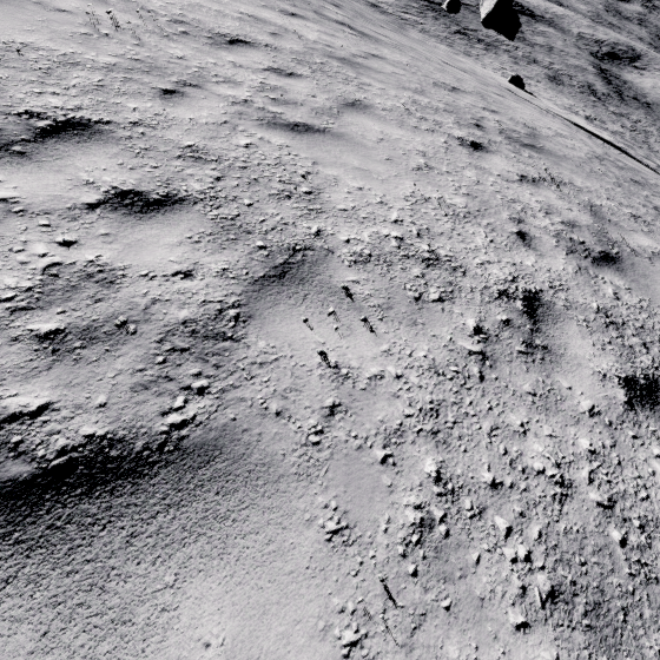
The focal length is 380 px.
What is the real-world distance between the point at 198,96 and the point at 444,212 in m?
2.93

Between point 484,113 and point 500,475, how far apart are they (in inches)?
344

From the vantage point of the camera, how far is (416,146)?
17.0 ft

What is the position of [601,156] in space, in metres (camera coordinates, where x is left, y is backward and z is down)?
(-7.34, -10.54, -4.70)

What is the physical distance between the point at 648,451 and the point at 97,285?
12.1 feet

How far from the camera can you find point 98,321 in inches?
75.5

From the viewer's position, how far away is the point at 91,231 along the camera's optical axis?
230cm

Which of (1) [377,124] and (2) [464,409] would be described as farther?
(1) [377,124]

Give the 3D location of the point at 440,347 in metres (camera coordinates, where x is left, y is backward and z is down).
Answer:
(-0.75, -2.61, 0.12)

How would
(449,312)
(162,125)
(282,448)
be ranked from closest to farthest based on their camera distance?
(282,448) < (449,312) < (162,125)

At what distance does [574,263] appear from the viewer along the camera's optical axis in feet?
14.3

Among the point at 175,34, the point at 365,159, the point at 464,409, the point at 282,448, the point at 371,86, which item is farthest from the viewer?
the point at 371,86

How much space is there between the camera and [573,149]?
31.1ft

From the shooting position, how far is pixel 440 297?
2.99m

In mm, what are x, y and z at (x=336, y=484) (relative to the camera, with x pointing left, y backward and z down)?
(-27, -1745, 718)

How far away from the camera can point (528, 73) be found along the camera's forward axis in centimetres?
4210

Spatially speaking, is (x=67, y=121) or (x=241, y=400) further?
(x=67, y=121)

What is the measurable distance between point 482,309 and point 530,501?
150cm

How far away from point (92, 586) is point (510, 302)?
3319 mm

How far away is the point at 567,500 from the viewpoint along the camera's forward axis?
7.08 ft

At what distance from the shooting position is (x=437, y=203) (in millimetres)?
4167

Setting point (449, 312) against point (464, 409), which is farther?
point (449, 312)

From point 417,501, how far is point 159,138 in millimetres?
3398
